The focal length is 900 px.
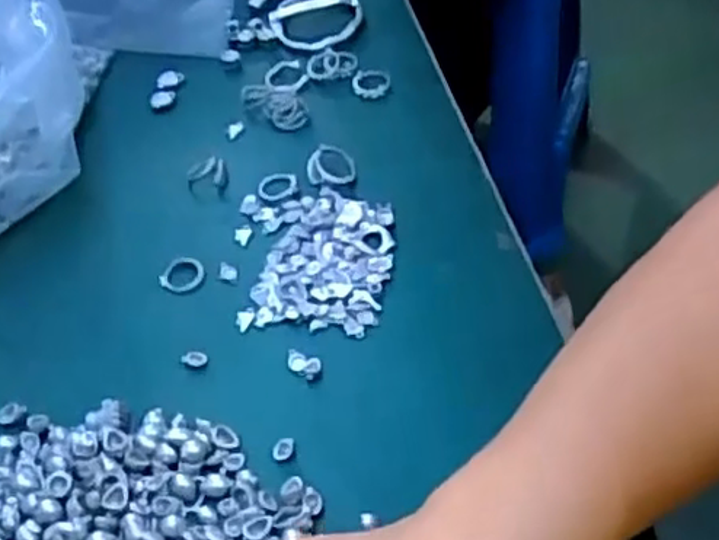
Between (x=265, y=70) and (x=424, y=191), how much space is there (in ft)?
0.480

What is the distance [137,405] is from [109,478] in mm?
45

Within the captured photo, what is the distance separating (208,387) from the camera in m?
0.406

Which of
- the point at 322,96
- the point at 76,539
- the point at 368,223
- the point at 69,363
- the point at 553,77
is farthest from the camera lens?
the point at 553,77

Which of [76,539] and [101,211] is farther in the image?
[101,211]

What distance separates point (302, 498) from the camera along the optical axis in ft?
1.187

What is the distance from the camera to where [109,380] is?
40.9 cm

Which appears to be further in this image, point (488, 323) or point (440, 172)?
point (440, 172)

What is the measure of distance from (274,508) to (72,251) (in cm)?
18.9

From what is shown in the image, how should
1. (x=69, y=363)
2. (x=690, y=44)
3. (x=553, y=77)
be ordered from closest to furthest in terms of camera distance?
(x=69, y=363), (x=553, y=77), (x=690, y=44)

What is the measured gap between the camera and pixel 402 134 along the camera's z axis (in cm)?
51.8

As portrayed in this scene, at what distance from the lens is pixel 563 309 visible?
119.4 cm

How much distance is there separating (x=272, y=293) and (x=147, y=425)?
9.0 centimetres

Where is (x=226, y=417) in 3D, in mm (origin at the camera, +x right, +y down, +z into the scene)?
(-58, 64, 392)

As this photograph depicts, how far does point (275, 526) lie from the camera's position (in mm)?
356

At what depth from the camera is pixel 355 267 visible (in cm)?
44.6

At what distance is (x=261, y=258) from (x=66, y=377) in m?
0.112

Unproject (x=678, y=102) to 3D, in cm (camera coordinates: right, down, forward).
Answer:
(50.6, -26.5, 145.4)

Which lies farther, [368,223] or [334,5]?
[334,5]

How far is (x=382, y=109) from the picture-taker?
1.750 ft

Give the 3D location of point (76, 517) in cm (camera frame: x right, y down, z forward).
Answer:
(-11.1, 9.7, 34.9)

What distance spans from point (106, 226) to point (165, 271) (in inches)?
2.01

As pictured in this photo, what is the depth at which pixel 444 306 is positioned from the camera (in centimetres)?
43.6
